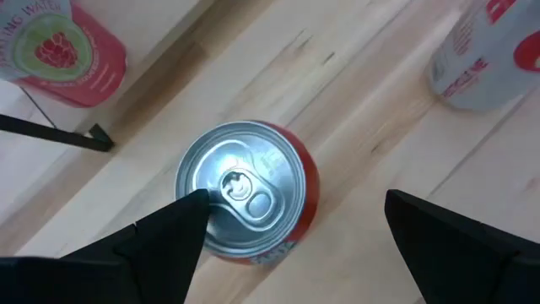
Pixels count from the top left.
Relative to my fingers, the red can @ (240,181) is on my left.
